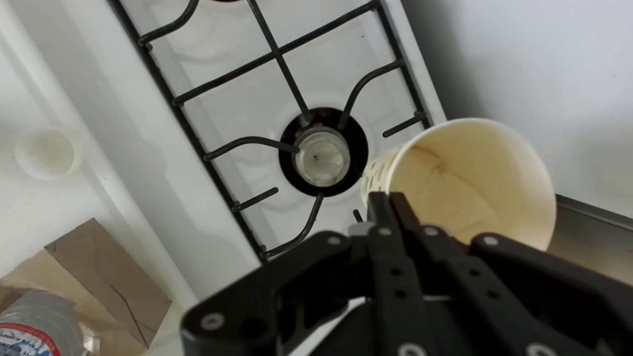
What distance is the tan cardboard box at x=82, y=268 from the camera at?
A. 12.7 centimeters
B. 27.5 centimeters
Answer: B
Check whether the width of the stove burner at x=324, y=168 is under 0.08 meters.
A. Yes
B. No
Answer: B
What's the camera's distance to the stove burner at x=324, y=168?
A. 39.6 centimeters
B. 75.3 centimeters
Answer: A
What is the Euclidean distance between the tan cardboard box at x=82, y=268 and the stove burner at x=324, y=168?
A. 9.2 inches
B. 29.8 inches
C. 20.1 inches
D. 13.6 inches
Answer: A
